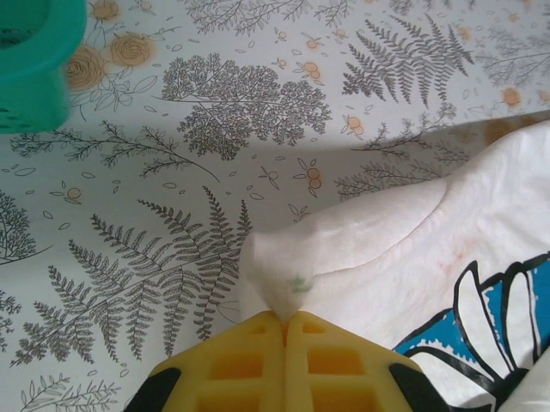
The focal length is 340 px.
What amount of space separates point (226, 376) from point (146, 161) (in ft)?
0.610

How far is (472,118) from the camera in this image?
1.018ft

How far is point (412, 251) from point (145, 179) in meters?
0.178

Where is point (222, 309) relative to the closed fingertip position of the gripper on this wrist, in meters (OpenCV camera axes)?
(-0.037, 0.031, 0.120)

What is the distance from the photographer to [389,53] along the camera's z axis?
30.8cm

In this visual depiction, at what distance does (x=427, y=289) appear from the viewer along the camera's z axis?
226 millimetres

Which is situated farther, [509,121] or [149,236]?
[509,121]

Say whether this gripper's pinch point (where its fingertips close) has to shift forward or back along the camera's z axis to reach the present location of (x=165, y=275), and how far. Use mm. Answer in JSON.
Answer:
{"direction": "forward", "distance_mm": 117}

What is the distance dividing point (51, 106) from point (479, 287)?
12.31 inches

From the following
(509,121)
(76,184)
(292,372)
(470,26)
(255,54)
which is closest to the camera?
(292,372)

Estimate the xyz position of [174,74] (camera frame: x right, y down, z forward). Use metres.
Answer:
(-0.078, -0.100, 0.250)

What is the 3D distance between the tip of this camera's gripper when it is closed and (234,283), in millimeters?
131

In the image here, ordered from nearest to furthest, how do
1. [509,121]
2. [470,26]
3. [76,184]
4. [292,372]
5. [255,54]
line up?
[292,372], [76,184], [255,54], [509,121], [470,26]

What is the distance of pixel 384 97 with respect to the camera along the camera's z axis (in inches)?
11.50

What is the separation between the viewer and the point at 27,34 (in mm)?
225

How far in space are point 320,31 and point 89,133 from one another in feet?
0.684

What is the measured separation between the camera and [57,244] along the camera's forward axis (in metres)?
0.201

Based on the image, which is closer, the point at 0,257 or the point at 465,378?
the point at 0,257

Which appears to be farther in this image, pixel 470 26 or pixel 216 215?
pixel 470 26

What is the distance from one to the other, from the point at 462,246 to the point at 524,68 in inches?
9.37

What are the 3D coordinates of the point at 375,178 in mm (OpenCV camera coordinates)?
(78, -22, 267)

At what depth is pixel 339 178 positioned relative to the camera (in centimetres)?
25.9

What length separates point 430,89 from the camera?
0.307 meters

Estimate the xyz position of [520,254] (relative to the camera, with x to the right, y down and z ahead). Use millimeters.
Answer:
(197, 39, 269)

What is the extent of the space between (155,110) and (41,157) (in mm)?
79

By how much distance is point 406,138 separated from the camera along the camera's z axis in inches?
11.25

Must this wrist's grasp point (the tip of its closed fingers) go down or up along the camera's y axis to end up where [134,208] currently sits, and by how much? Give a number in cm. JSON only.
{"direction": "up", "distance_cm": 3.3}
